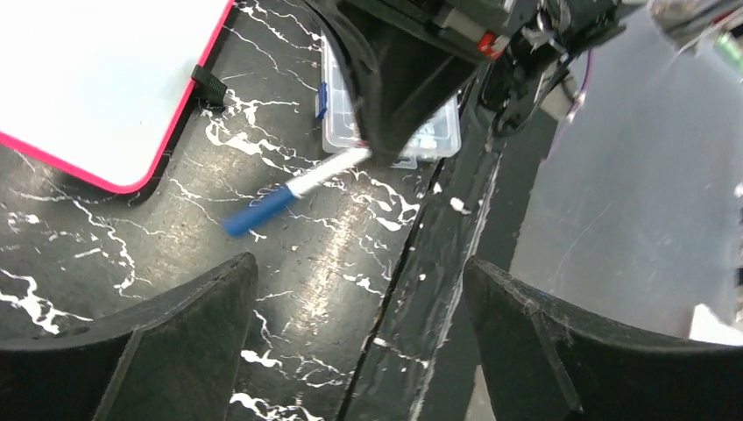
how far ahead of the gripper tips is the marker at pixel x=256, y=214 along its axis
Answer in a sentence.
The remaining forward travel before the fingers are even with the marker is 5.2 cm.
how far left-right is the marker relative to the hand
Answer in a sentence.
Relative to the jaws, the side-to-side position of the marker is 5.8 cm left.
